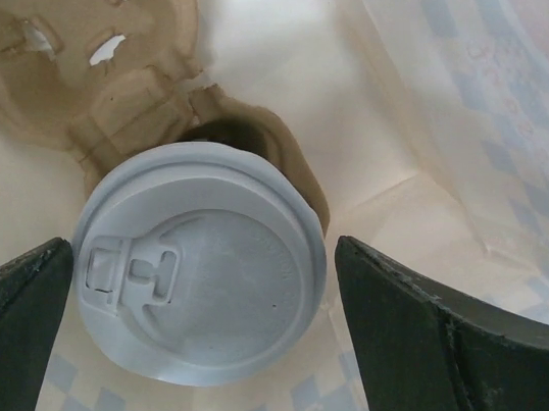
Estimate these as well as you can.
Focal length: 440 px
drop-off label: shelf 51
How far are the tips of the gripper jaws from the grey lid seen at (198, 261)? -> 0.9 centimeters
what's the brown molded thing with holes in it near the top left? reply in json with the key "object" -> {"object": "cardboard pulp cup carrier"}
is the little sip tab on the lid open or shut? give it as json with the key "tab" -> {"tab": "shut"}
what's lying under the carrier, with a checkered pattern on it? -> a sheet of paper
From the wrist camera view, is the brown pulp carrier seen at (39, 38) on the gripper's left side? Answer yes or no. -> yes
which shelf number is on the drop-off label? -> the drop-off label says shelf 51.
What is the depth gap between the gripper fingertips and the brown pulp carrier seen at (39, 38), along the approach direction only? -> 11.4 centimeters
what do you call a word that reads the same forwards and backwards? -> a word like that is called a palindrome.
